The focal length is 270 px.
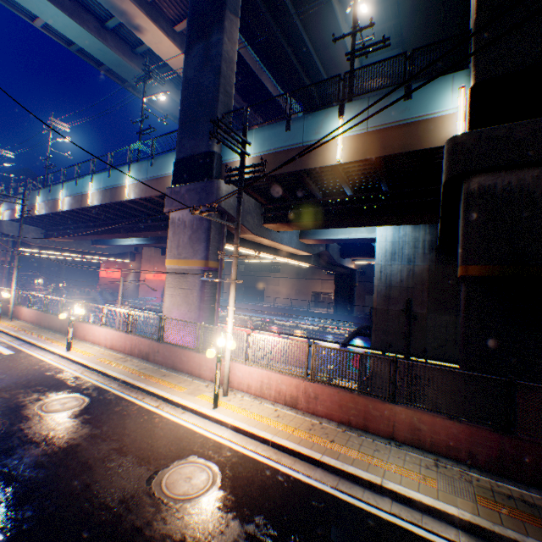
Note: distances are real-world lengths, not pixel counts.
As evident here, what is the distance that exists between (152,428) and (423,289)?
53.7 feet

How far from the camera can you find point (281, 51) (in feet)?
72.9

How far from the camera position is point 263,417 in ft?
27.3

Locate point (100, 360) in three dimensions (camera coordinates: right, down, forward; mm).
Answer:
(-7999, 4188, 12703)

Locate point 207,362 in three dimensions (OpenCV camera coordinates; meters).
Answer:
(-2.62, 3.73, 11.12)

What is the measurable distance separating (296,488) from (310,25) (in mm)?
28203

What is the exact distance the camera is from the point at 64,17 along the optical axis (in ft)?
66.8

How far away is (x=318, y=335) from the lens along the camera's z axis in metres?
32.8

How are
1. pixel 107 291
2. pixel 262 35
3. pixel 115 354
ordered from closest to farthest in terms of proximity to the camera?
pixel 115 354 → pixel 262 35 → pixel 107 291

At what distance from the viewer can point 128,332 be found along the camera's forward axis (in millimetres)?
13859

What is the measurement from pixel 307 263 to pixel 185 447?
21.7 meters

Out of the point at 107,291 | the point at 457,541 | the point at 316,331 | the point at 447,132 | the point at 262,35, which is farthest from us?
the point at 107,291

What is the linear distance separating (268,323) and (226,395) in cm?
1399

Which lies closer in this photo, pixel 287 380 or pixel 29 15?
pixel 287 380

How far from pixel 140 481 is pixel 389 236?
17.9 m

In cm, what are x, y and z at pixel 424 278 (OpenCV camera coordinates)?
(971, 45, 1712)

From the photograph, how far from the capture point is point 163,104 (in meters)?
29.9

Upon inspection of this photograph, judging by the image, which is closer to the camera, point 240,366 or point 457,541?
point 457,541

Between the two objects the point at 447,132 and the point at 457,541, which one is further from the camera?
the point at 447,132

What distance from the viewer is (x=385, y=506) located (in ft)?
17.9

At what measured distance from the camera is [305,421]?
830 centimetres

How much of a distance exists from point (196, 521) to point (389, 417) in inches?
212

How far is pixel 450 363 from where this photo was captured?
576 inches
